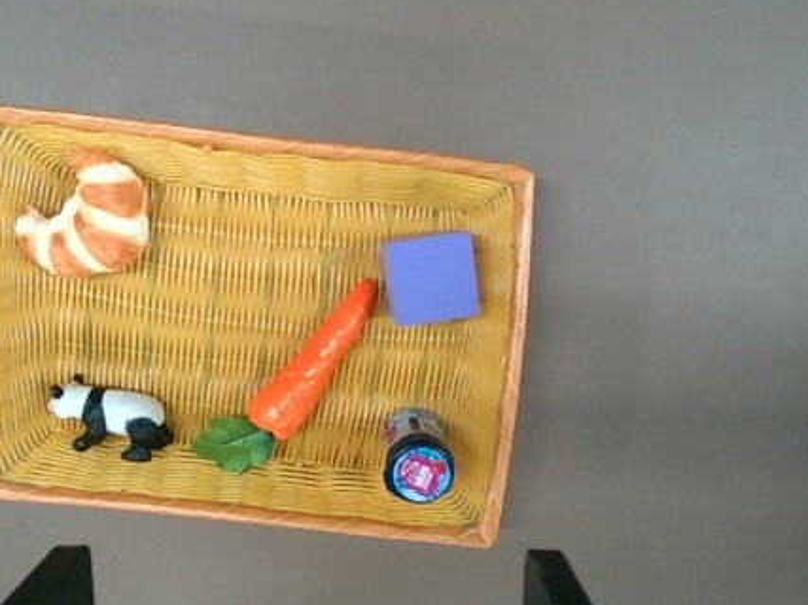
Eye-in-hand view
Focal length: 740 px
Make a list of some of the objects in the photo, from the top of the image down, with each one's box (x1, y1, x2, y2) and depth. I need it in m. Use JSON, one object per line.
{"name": "croissant", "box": [15, 147, 149, 278], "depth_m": 0.523}
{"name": "purple block", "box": [382, 231, 481, 327], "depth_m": 0.520}
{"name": "orange carrot", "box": [248, 278, 377, 439], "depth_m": 0.553}
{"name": "panda figurine", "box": [47, 374, 172, 461], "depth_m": 0.562}

